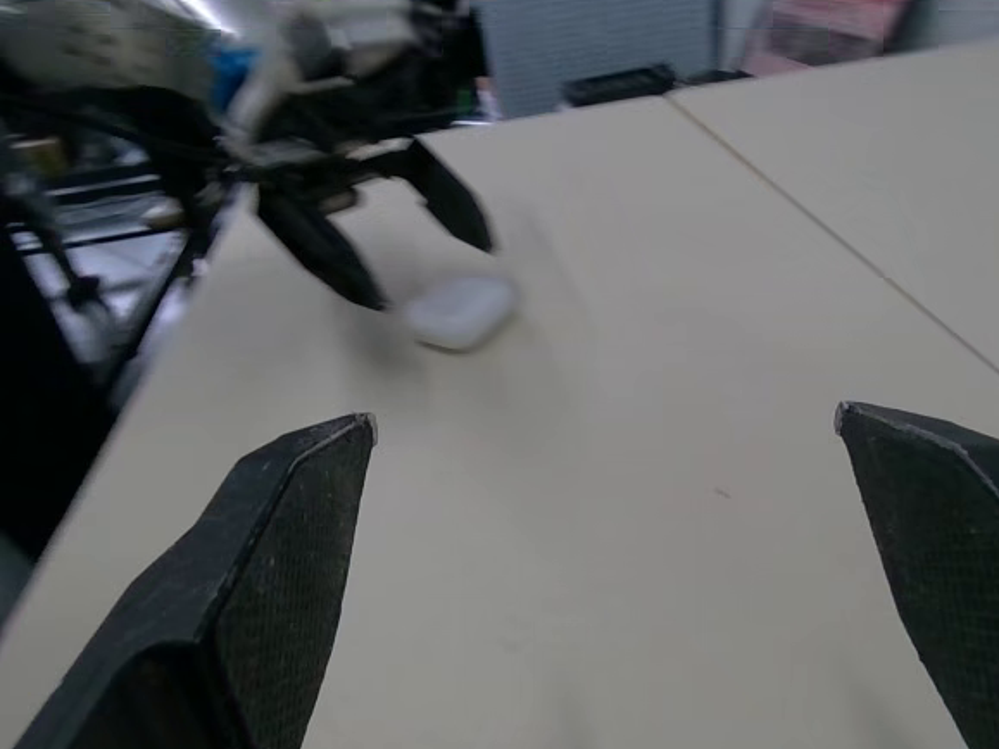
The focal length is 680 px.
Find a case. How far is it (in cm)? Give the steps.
Position in the image: (461, 309)
Opposite edges: (415, 340), (510, 283)
Size in the image = √((510 - 415)² + (340 - 283)²) = 111 px
Real size ≈ 6.1 cm
Depth = focal length · real size / size in the image = 680 · 6.1 / 111 = 37.4 cm
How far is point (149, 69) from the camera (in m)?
0.32
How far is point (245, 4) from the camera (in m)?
0.32
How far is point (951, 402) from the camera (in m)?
0.28
